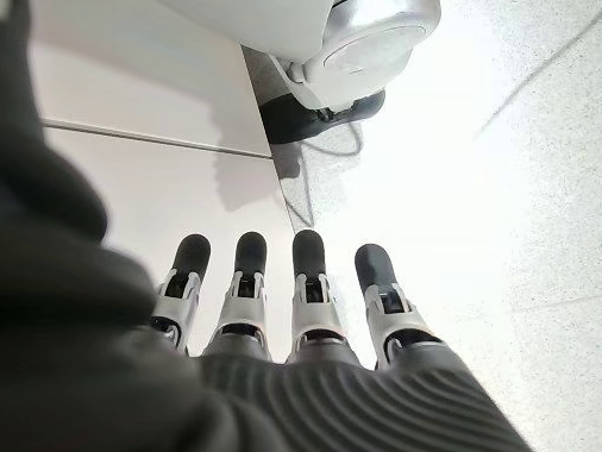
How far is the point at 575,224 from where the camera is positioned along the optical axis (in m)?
0.524

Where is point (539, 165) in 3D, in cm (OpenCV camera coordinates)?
(31.4, -7.9, 52.4)

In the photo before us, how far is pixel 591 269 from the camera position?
52.6 cm

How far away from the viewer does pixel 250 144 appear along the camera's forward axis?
1.384ft

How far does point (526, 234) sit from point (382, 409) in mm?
558

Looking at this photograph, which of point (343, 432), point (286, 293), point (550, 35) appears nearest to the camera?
point (343, 432)

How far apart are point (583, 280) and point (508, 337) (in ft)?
0.399

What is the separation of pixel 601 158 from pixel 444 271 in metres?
0.234

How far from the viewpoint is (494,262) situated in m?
0.548

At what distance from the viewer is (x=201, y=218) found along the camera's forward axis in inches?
9.89

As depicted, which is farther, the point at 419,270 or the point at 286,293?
the point at 419,270

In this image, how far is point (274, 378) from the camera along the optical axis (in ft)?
0.215

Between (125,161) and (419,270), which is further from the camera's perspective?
(419,270)

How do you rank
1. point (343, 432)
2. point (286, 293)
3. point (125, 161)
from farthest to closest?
point (286, 293) → point (125, 161) → point (343, 432)

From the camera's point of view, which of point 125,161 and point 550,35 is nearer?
point 125,161

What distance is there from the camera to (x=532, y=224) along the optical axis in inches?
21.01

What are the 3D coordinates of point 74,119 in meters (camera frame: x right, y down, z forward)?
(-0.107, -0.051, 0.157)

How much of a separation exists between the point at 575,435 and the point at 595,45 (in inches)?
21.03

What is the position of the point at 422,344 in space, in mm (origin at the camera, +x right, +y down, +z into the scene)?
(28, 28, 86)

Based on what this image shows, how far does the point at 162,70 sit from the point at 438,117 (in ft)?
1.345

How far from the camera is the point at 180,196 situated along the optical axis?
23.1 cm

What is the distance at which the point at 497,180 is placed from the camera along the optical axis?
1.757ft

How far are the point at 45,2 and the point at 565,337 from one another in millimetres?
675
